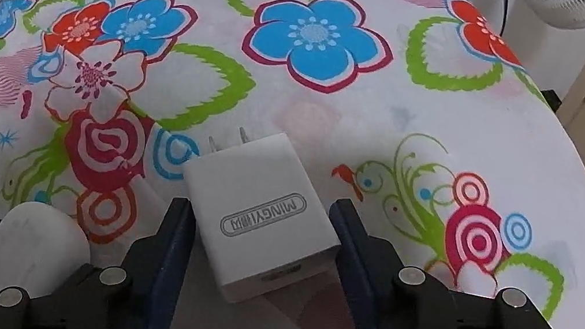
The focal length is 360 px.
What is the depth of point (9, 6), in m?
0.275
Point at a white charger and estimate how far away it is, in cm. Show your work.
Position in the image: (265, 229)
Edges: (200, 233), (313, 188)
Size in the image = sqrt((313 - 200)**2 + (233 - 188)**2) = 122 px
Actual size ~ 3.7 cm
Depth = focal length * actual size / size in the image = 360 * 3.7 / 122 = 10.9 cm
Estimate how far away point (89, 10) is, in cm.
23.9
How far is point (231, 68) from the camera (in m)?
0.181
